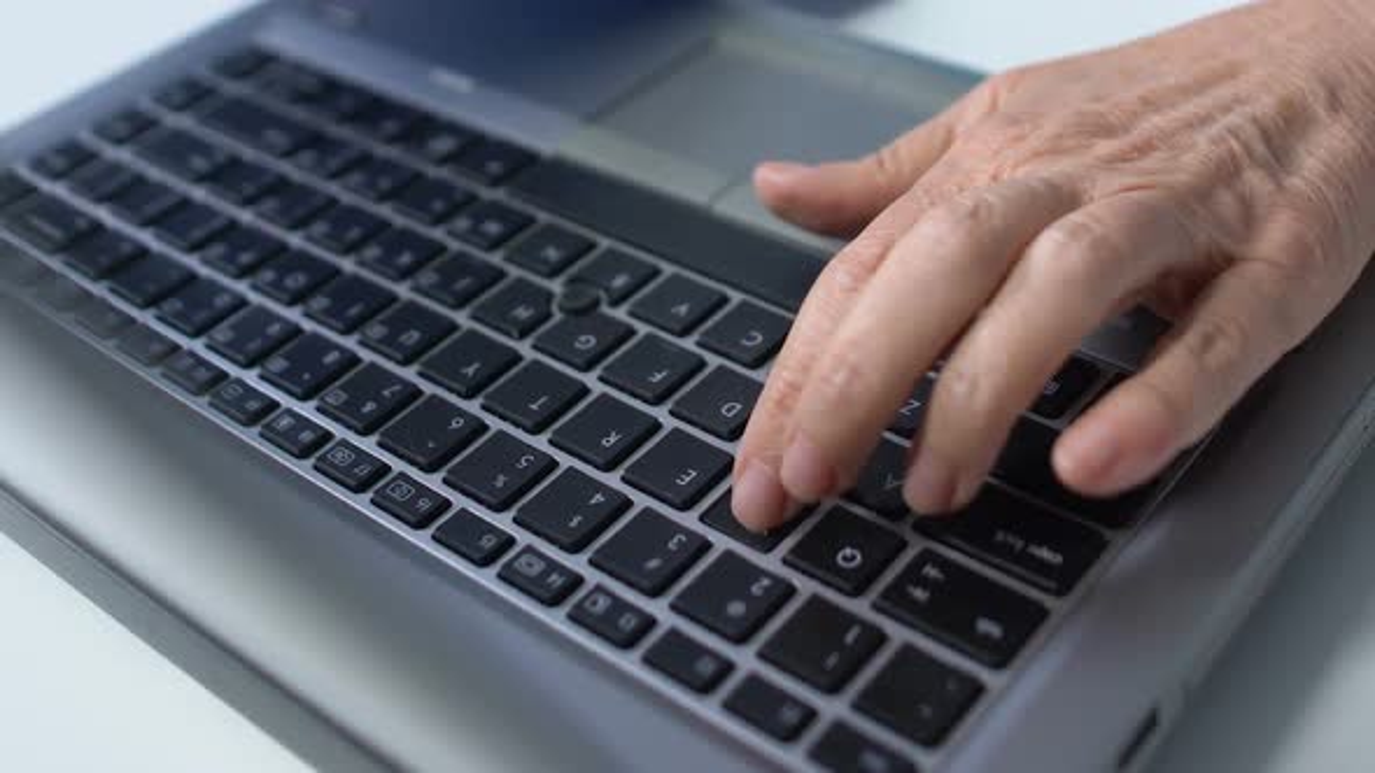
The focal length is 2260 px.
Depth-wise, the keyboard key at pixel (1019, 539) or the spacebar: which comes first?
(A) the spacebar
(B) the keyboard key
B

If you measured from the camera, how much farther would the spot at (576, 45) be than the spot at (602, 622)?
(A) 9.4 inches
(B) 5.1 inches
B

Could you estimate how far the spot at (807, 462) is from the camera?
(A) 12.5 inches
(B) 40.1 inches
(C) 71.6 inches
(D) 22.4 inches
A

